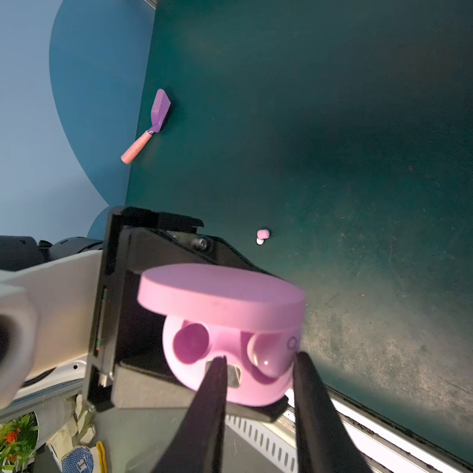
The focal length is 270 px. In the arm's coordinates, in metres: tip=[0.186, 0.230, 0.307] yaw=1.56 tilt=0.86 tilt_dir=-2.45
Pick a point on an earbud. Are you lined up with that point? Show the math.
Earbud: pixel (270, 354)
Going straight down, the gripper lands at: (254, 364)
Offset right in the image ≈ 0.006 m
Offset up in the image ≈ 0.004 m
Image right, in the arm's axes = (cos(yaw), sin(yaw)) = (cos(1.56), sin(1.56)) = (0.011, 1.000)
Image up, in the arm's axes = (-sin(yaw), cos(yaw)) = (-1.000, 0.011)
Move = offset right × image right + offset up × image up = 0.006 × (0.011, 1.000) + 0.004 × (-1.000, 0.011) = (-0.004, 0.006) m
Goal = tip + move = (0.186, 0.230) + (-0.004, 0.006) = (0.182, 0.236) m
Distance to move = √((-0.004)² + 0.006²) = 0.007 m
Lined up (within 0.02 m)? 0.007 < 0.02, so yes
